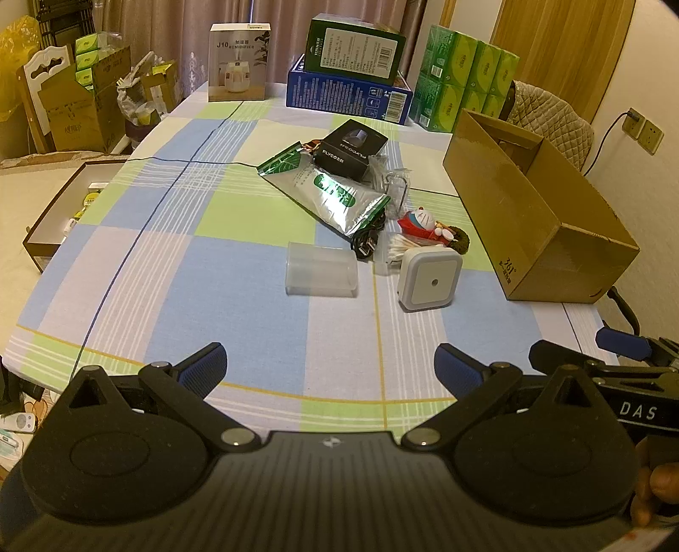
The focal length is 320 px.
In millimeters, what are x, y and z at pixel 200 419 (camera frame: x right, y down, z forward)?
(-31, 35, 64)

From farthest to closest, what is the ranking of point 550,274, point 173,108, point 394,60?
point 173,108 → point 394,60 → point 550,274

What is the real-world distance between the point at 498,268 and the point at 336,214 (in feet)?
0.760

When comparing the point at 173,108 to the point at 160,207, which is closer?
the point at 160,207

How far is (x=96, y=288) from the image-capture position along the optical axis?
28.0cm

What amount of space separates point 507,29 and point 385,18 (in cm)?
85.0

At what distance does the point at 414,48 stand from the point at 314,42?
1.055m

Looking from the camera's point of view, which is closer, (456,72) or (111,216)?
(111,216)

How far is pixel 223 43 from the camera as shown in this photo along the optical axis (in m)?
0.527

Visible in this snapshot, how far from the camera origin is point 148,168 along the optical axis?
1.435 feet

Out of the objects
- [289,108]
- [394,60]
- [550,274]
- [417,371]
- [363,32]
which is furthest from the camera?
[289,108]

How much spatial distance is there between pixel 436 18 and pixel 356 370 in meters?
1.432

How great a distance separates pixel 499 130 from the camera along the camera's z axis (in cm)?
51.3

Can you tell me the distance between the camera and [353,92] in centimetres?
62.7

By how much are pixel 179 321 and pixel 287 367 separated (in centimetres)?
11.5

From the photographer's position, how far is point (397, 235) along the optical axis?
389mm

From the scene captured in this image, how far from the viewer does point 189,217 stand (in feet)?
1.241

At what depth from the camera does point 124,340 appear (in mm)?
252

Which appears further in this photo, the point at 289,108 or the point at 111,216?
the point at 289,108

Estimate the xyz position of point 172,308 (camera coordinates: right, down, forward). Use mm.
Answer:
(-160, 39, 288)

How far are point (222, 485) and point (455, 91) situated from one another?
2.643ft

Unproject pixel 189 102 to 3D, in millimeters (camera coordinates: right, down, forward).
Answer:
(-336, -394, 618)

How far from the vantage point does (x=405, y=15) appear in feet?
3.797
